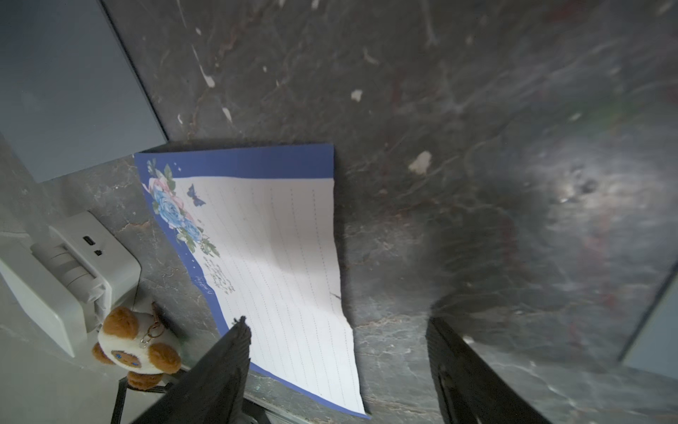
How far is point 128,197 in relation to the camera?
160 millimetres

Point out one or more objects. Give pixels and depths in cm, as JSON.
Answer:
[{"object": "desk", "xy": [458, 110], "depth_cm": 6.3}, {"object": "letter paper", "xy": [279, 264], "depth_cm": 12.1}]

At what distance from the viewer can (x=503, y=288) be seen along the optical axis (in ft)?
0.261

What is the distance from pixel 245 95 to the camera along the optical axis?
88 mm

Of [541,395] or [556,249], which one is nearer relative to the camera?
[556,249]

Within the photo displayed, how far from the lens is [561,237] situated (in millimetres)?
66

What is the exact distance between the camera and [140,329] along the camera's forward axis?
0.215 metres

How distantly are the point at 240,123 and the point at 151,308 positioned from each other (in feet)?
0.784

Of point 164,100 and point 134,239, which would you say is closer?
point 164,100

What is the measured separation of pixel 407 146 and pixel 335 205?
34mm

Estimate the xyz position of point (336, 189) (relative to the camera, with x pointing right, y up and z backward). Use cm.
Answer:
(-0.1, 0.5, -8.9)

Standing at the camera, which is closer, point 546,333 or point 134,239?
point 546,333

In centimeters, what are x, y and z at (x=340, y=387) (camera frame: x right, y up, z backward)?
(0.1, -10.9, -14.9)

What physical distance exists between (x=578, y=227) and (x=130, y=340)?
31.0cm

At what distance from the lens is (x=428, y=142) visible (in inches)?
2.73

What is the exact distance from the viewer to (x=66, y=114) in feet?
0.477

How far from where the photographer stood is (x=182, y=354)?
270 millimetres
